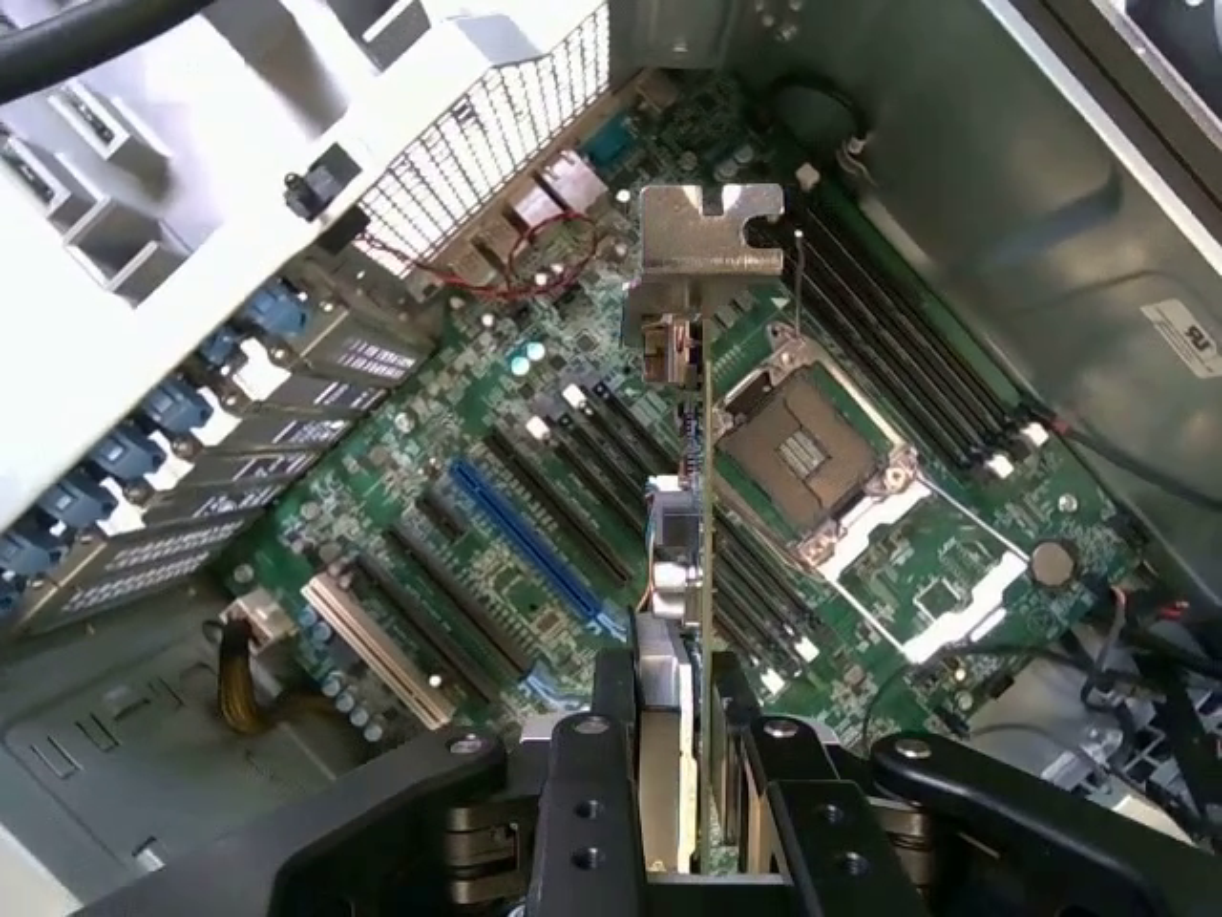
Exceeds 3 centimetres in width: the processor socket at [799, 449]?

yes

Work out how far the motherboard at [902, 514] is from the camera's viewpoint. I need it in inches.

12.7

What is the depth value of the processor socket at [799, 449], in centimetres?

33.2

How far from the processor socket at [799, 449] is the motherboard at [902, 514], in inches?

2.0

